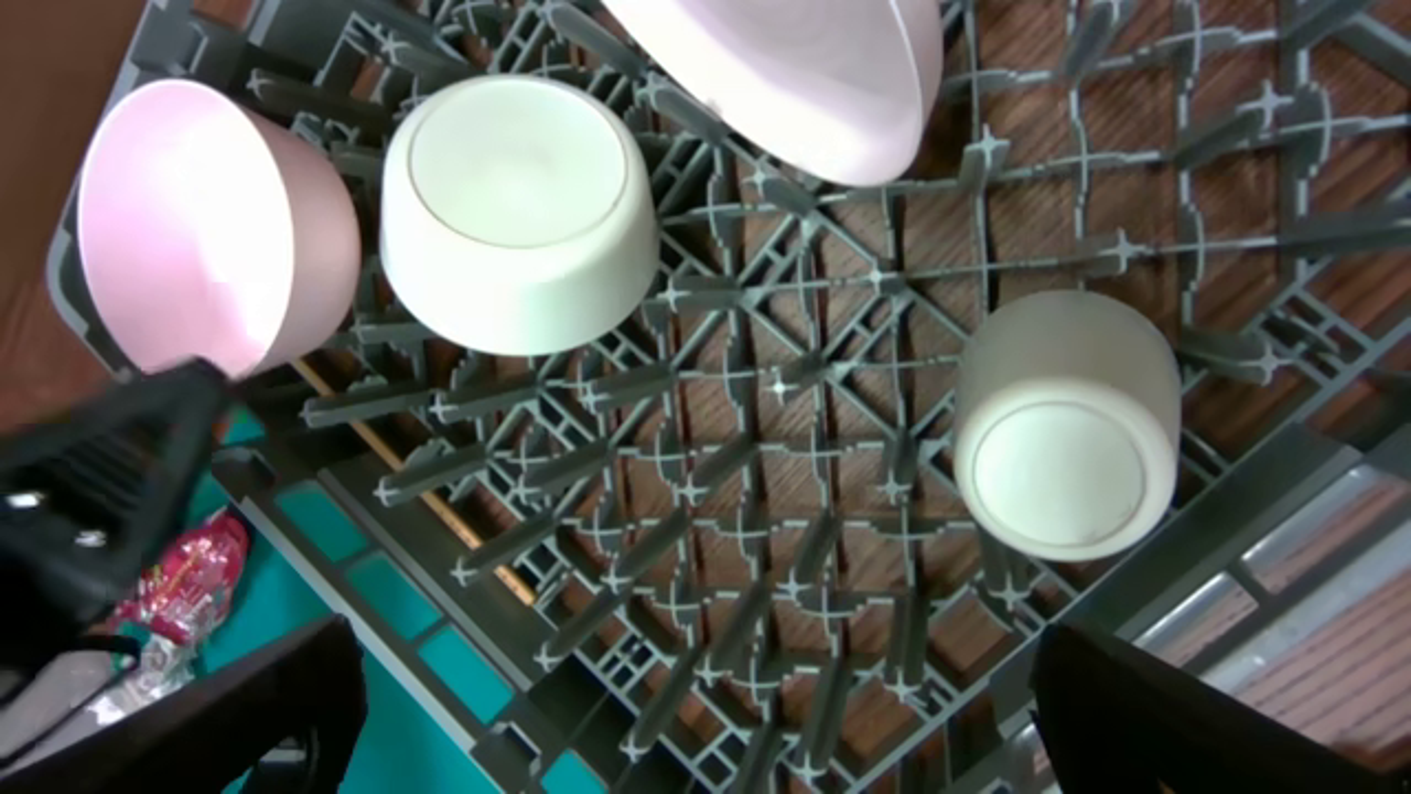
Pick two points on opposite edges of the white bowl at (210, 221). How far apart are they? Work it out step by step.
True size ≈ 11.2 cm
Edge pixels: (76, 229), (358, 229)
Size in pixels = 358 - 76 = 282 px
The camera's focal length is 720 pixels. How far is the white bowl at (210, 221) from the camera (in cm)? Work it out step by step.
Distance from the camera = focal length × true size / size in pixels = 720 × 11.2 / 282 = 28.6 cm
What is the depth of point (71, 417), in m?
0.232
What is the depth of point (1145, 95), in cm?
23.6
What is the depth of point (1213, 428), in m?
0.236
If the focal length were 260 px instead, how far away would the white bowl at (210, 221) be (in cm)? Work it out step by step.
Distance from the camera = focal length × true size / size in pixels = 260 × 11.2 / 282 = 10.3 cm
